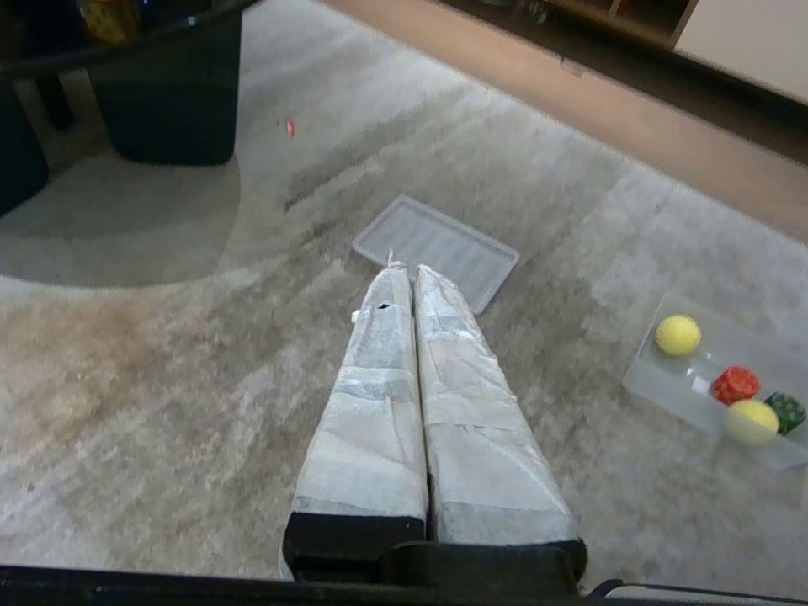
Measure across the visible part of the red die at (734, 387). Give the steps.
Physical span: about 6.4 cm
Edge pixels: (721, 401), (751, 371)
Span in the image = sqrt((751 - 721)^2 + (401 - 371)^2) = 42 px
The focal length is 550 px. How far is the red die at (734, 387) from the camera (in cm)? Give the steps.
Distance from the camera = focal length * physical span / span in the image = 550 * 6.4 / 42 = 83.8 cm
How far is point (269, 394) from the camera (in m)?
0.820
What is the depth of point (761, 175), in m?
1.276
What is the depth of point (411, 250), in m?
1.021
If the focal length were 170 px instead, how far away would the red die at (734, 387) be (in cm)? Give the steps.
Distance from the camera = focal length * physical span / span in the image = 170 * 6.4 / 42 = 25.9 cm
